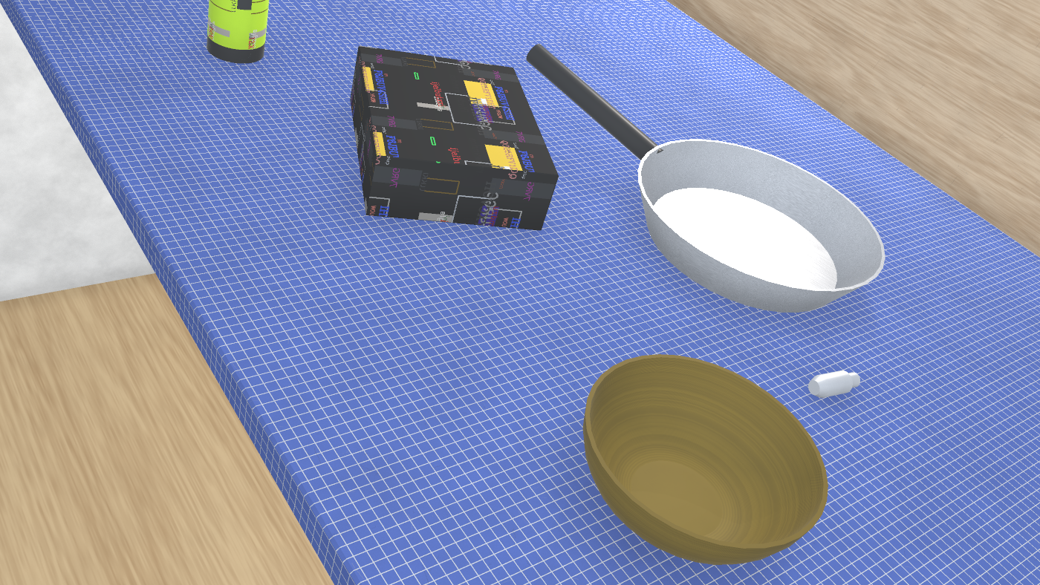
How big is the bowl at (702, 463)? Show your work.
True span ≈ 15.6 cm
Edges: (592, 387), (805, 534)
Span in the image = sqrt((805 - 592)^2 + (534 - 387)^2) = 259 px
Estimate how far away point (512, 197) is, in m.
0.813
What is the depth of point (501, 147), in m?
0.821
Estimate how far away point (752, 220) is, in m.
0.946
